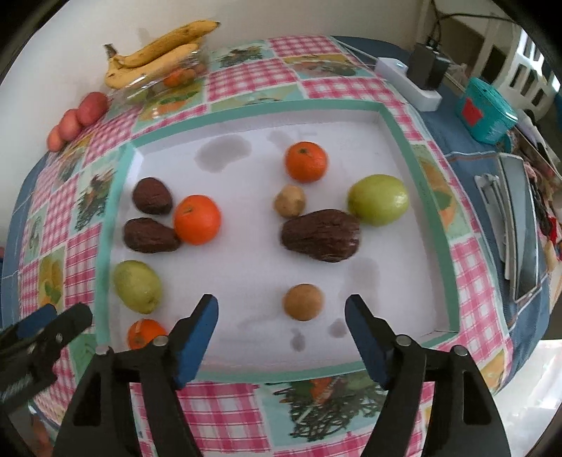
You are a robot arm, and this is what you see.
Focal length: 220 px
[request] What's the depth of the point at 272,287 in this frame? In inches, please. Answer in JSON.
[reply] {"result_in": 6.3}
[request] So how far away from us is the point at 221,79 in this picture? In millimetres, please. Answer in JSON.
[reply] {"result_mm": 253}
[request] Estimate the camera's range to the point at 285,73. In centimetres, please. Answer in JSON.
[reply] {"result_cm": 23.9}
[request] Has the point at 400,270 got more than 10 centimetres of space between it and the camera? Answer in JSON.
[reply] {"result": true}
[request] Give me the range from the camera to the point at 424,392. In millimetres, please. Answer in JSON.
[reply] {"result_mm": 121}
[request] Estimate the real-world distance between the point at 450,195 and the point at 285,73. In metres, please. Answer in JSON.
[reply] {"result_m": 0.266}
